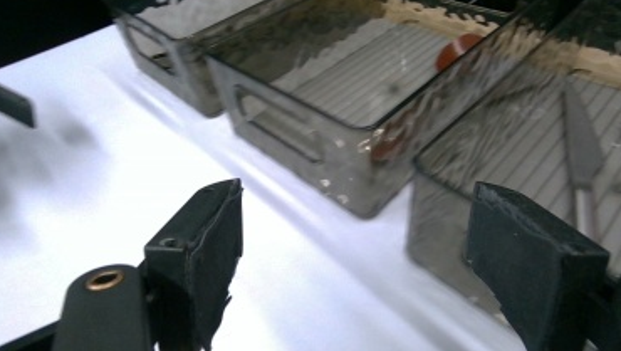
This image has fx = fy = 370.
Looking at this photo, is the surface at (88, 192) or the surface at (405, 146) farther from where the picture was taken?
The surface at (88, 192).

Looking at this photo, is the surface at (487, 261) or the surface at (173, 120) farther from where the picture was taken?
The surface at (173, 120).

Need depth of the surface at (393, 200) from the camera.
Approximately 9.5 in.

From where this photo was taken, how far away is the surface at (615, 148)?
Approximately 9.8 in.

